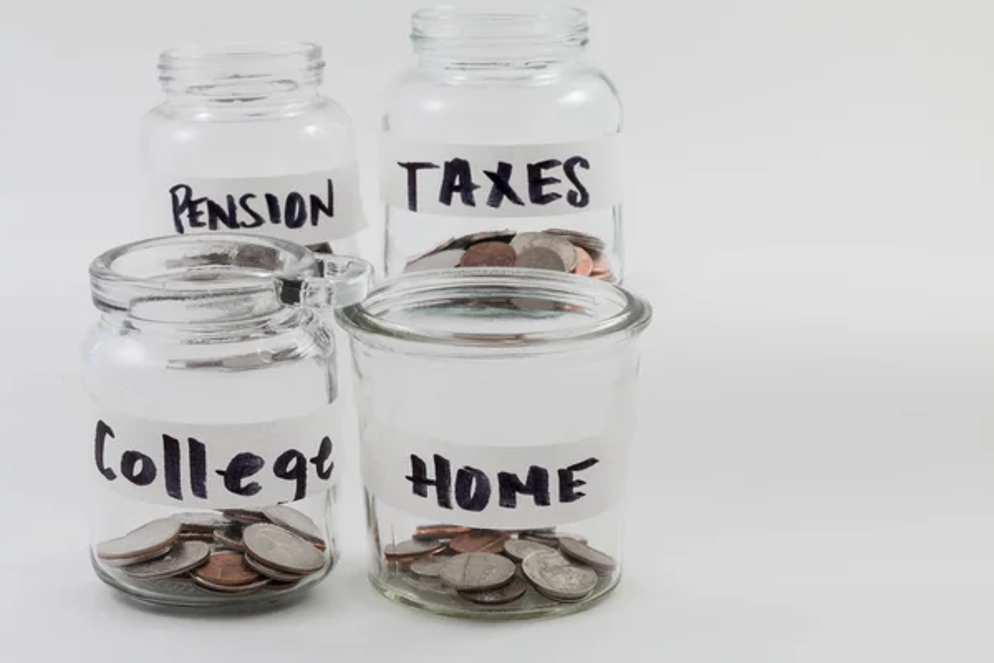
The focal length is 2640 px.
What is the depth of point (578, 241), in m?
0.976
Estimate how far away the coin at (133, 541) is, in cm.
81.6
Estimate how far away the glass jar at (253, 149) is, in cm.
97.2
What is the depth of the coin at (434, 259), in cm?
95.8
